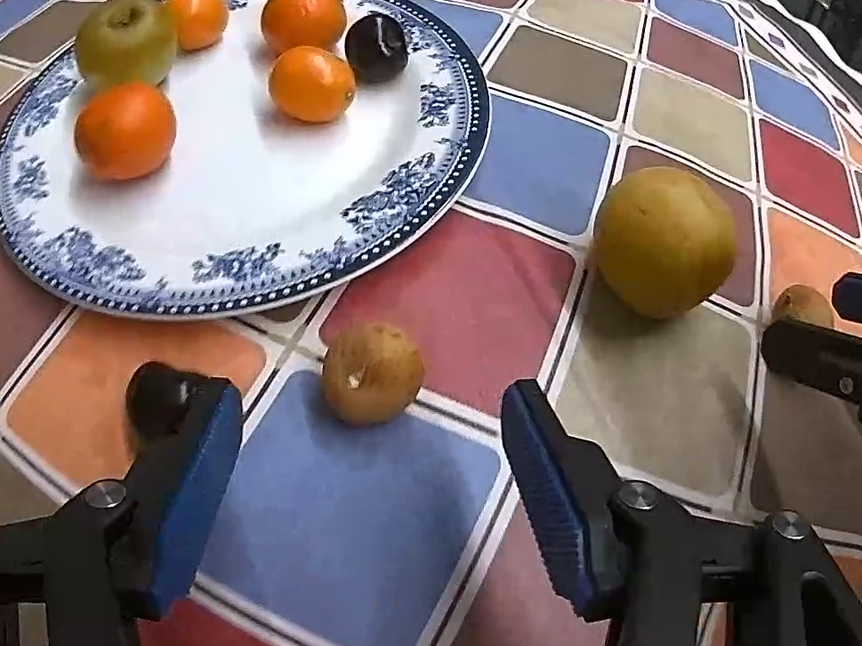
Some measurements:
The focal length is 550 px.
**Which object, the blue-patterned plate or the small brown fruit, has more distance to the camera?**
blue-patterned plate

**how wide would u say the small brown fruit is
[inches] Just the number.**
1.1

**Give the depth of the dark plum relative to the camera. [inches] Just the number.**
5.1

